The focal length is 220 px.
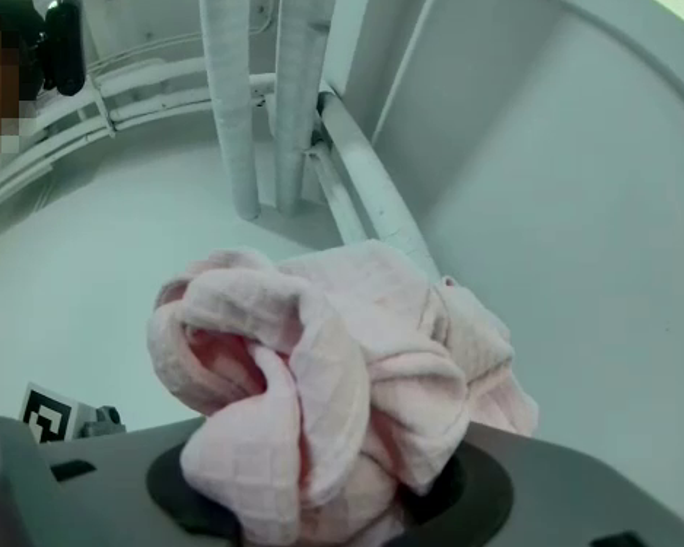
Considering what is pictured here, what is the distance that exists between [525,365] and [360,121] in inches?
34.53

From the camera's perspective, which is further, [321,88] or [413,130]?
[321,88]

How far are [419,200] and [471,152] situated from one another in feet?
0.66

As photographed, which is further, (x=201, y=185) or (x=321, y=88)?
(x=201, y=185)

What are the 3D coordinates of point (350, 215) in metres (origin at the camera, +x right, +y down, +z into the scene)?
(0.027, -0.178, 0.665)

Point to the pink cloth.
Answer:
(325, 381)

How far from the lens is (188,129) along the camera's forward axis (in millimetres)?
1224

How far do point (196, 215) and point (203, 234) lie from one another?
0.495ft

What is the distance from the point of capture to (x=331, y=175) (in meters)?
0.71

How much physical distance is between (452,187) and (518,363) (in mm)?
485

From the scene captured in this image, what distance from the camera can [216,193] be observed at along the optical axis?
98.0cm

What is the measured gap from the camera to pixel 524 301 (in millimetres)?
461

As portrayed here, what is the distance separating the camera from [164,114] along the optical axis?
0.97 m

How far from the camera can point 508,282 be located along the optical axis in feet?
1.58

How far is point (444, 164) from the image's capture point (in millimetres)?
555

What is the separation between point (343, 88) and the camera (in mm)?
701

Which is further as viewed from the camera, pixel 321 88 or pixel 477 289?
pixel 321 88

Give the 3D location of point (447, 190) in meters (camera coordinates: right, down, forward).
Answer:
(0.280, -0.224, 0.552)
